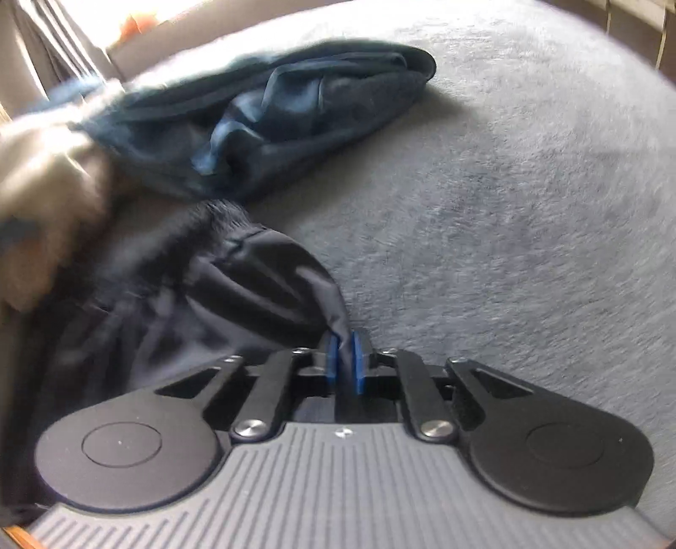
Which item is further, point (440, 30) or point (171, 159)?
point (440, 30)

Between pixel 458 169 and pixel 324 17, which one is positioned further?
pixel 324 17

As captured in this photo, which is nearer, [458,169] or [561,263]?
[561,263]

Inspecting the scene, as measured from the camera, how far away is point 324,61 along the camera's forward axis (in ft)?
0.771

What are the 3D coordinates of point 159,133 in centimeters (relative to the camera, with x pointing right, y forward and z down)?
(-19.2, 26.3, -14.1)

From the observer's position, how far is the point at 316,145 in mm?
228

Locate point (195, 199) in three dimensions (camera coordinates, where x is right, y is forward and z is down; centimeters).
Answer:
(-13.5, 25.4, -6.3)

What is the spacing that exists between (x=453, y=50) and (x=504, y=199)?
26.6 cm

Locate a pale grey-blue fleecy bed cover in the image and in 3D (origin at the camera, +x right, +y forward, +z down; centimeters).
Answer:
[507, 210], at (10.1, 18.0, -3.8)

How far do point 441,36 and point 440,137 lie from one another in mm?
262

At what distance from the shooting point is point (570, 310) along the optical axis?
0.460 feet

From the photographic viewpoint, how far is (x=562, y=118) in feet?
0.701

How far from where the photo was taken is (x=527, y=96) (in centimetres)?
23.7

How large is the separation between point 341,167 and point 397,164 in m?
0.043

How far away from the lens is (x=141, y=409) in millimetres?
56

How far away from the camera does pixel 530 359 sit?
135 millimetres

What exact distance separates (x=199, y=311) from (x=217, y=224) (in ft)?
0.171

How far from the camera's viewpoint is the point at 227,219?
0.169 metres
